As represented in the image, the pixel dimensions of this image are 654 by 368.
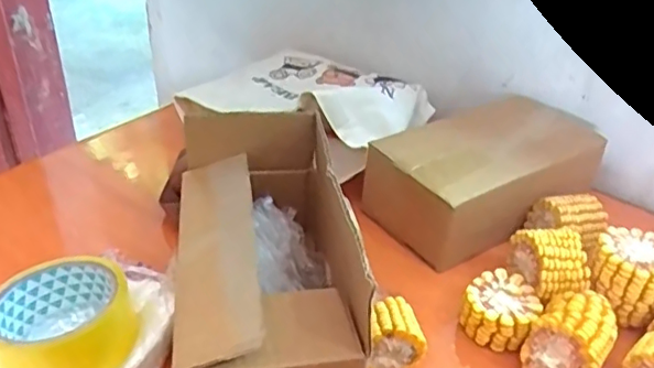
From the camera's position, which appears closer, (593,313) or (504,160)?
(593,313)

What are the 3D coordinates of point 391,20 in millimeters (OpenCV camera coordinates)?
(80, -204, 780)

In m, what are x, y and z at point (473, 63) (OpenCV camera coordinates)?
(0.175, -0.143, 0.745)

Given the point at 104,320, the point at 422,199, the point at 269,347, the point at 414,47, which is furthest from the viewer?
the point at 414,47

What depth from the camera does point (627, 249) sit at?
0.478m

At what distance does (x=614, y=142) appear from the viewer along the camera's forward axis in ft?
2.131

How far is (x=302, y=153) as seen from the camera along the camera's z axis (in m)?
0.531

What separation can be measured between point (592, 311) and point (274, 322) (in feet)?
0.735

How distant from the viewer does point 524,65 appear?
684 millimetres

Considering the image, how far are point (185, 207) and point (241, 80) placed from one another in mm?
265

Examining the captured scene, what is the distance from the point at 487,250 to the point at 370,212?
112mm

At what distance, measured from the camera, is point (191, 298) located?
39.0 cm

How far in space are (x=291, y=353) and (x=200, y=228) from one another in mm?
136

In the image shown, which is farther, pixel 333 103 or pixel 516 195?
pixel 333 103

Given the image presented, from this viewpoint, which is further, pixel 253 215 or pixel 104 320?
pixel 253 215

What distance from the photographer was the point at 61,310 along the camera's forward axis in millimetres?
473

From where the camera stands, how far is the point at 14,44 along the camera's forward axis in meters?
2.151

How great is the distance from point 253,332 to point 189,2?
906mm

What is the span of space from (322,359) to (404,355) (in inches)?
3.25

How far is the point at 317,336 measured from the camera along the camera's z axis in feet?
1.222

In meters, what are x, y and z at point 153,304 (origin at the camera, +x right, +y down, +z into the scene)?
(-0.122, 0.085, 0.439)

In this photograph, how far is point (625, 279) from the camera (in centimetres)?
46.7

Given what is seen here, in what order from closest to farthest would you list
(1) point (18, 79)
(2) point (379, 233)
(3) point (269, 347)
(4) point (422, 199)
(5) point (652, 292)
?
(3) point (269, 347), (5) point (652, 292), (4) point (422, 199), (2) point (379, 233), (1) point (18, 79)
